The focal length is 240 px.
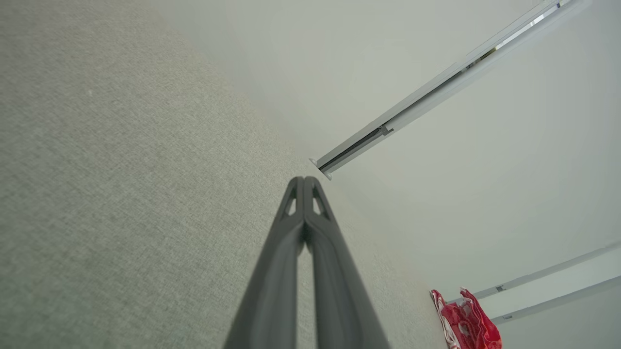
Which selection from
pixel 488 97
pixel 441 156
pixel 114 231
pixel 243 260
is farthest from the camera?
pixel 441 156

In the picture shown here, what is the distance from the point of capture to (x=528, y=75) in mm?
644

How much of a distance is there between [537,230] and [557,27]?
0.769m

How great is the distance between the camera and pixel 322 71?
2.248 feet

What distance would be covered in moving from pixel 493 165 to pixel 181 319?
0.972m

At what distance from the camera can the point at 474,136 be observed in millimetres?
751

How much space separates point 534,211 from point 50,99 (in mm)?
1292

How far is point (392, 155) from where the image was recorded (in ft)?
2.681

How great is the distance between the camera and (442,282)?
1.141 meters

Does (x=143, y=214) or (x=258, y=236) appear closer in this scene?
(x=143, y=214)

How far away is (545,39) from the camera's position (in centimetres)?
59.5

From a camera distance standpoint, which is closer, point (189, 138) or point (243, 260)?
point (243, 260)

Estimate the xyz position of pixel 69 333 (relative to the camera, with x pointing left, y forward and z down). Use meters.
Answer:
(0.117, 0.108, 0.082)

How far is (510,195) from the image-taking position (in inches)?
33.41

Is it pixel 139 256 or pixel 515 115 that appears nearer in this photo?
pixel 139 256

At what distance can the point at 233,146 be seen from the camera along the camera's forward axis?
29.0 centimetres

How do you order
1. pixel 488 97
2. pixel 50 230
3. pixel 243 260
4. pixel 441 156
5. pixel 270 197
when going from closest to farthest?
pixel 50 230
pixel 243 260
pixel 270 197
pixel 488 97
pixel 441 156

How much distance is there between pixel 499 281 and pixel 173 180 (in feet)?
4.845

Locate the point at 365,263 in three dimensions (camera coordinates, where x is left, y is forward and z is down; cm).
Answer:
(-9.0, 37.5, 15.4)

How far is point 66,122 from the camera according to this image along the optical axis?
15.8 cm

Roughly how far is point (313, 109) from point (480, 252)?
0.965 metres

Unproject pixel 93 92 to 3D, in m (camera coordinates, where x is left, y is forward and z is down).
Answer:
(0.175, 0.187, -0.061)

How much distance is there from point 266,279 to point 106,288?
130 mm
